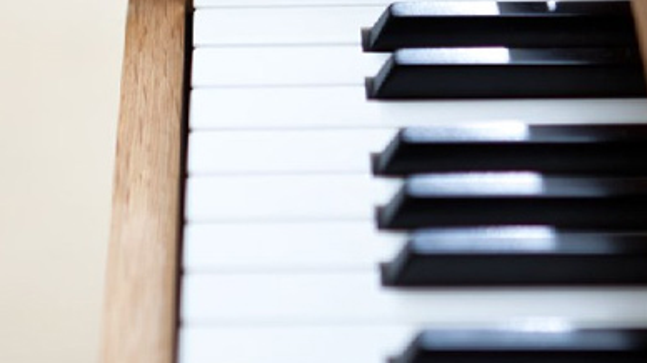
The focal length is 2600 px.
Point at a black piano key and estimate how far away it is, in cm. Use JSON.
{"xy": [509, 74], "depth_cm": 69.8}
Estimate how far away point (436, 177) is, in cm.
66.8
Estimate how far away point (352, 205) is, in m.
0.671
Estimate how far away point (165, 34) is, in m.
0.766
